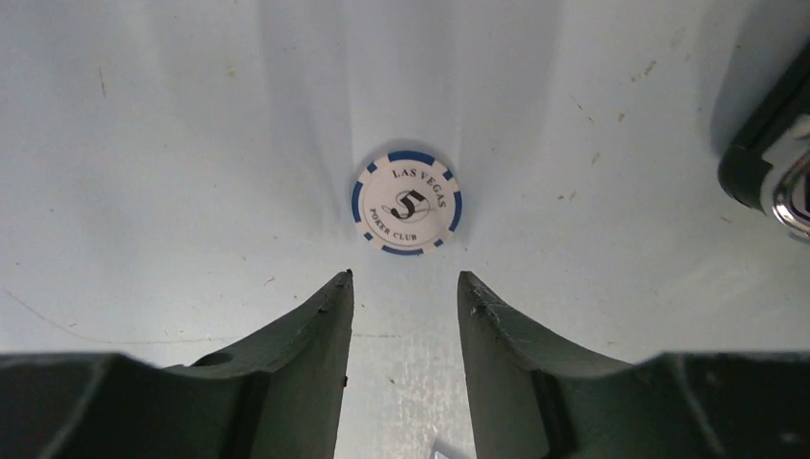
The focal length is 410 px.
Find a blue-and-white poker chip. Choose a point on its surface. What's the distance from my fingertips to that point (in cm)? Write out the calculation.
Where the fingertips would meet: pixel (403, 282), depth ≈ 14.9 cm
Blue-and-white poker chip: pixel (406, 195), depth ≈ 15.0 cm
Ahead = object depth − fingertip depth = 15.0 − 14.9 = 0.1 cm
Right of the fingertips ≈ 0.1 cm
Down from the fingertips ≈ -3.2 cm
Total distance = √(ahead² + right² + down²) = √(0.1² + 0.1² + (-3.2)²) = 3.2 cm
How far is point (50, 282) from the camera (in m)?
0.171
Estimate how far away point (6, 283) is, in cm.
17.2
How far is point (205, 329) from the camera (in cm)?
17.8
